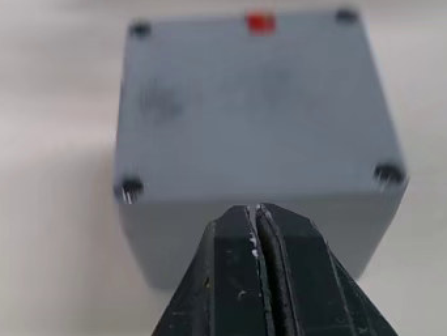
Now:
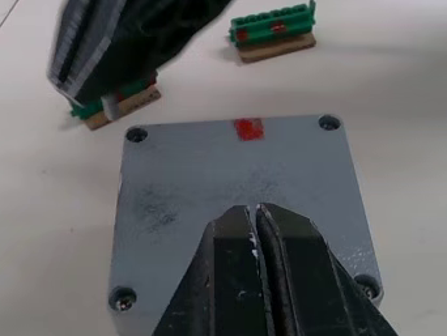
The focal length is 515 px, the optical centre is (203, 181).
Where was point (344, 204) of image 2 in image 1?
[370, 95]
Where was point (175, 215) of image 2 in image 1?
[190, 105]
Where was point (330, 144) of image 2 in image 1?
[348, 40]
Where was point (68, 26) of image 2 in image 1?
moved
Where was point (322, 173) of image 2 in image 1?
[345, 65]
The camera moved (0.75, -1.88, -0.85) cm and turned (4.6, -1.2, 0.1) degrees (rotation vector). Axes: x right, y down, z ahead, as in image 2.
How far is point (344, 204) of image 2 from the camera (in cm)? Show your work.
In image 1: (370, 95)
Lens distortion: small
Corrected for the turn = (370, 95) rotated by (-4.6, 1.2, -0.1) degrees = (380, 136)
Shift in y = 136 - 204 = -68 px
Pixels from centre = 136 - 181 = -45 px
Depth = (focal length * move down - pixels from centre * move ahead) / shift = (515 * (-1.88) - (-45) * (-0.85)) / (-68) = (-968.2 - 38.25) / (-68) = -1006.45 / (-68) = 14.8 cm
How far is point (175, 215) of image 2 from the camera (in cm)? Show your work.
In image 1: (190, 105)
Lens distortion: small
Corrected for the turn = (190, 105) rotated by (-4.6, 1.2, -0.1) degrees = (201, 147)
Shift in y = 147 - 215 = -68 px
Pixels from centre = 147 - 181 = -34 px
Depth = (focal length * move down - pixels from centre * move ahead) / shift = (515 * (-1.88) - (-34) * (-0.85)) / (-68) = (-968.2 - 28.9) / (-68) = -997.1 / (-68) = 14.7 cm
